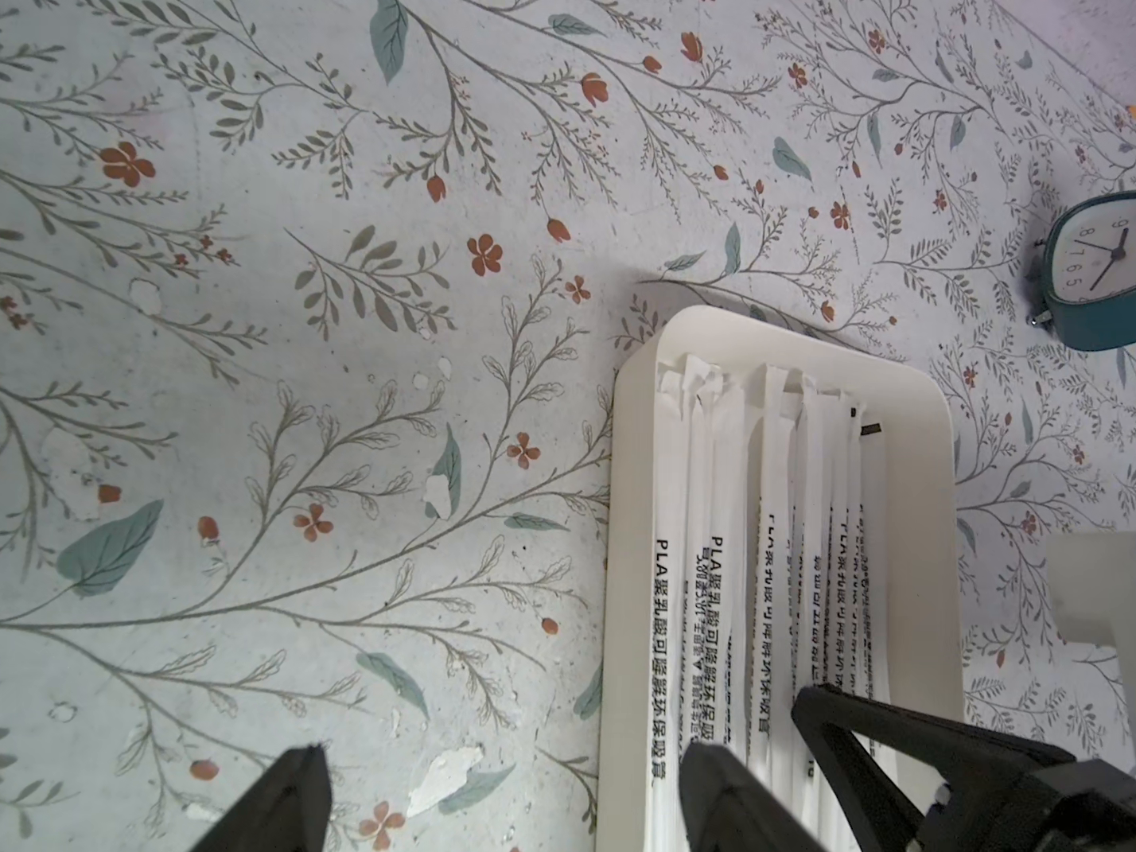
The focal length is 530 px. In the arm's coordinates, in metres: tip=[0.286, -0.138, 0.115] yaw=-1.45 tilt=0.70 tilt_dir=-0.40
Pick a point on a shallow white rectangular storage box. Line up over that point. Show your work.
Shallow white rectangular storage box: pixel (728, 340)
Where the gripper would land: (412, 655)
Offset right in the image ≈ 0.129 m
Offset up in the image ≈ 0.119 m
Image right, in the arm's axes = (cos(yaw), sin(yaw)) = (cos(-1.45), sin(-1.45)) = (0.121, -0.993)
Image up, in the arm's axes = (-sin(yaw), cos(yaw)) = (0.993, 0.121)
Move = offset right × image right + offset up × image up = 0.129 × (0.121, -0.993) + 0.119 × (0.993, 0.121) = (0.134, -0.114) m
Target = tip + move = (0.286, -0.138) + (0.134, -0.114) = (0.420, -0.252) m
Length of the move = √(0.134² + (-0.114)²) = 0.176 m
Lined up before the move (within 0.02 m)? 0.176 ≥ 0.02, so no
